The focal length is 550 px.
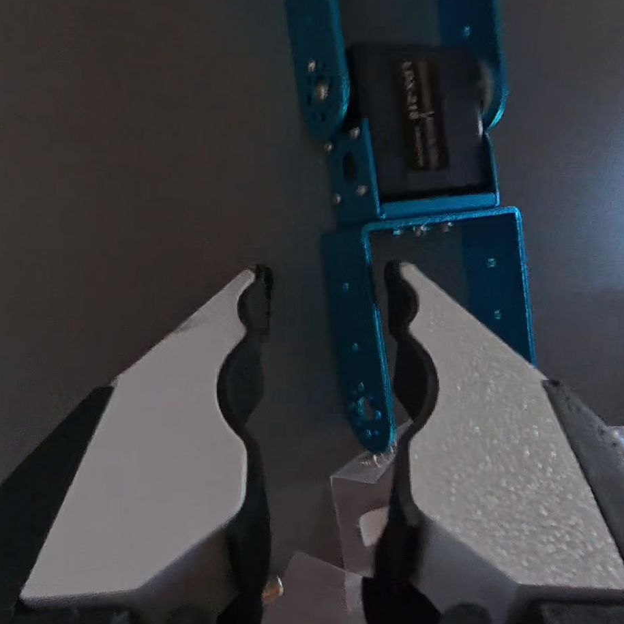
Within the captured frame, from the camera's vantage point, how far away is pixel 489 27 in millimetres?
162

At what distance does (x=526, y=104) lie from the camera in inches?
7.71

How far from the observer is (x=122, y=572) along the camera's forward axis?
6.6cm

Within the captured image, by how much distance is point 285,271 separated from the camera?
16.0cm

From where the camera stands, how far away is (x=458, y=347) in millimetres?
101

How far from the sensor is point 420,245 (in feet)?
0.587

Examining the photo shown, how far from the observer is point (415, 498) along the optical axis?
0.073 m

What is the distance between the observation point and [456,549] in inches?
2.62
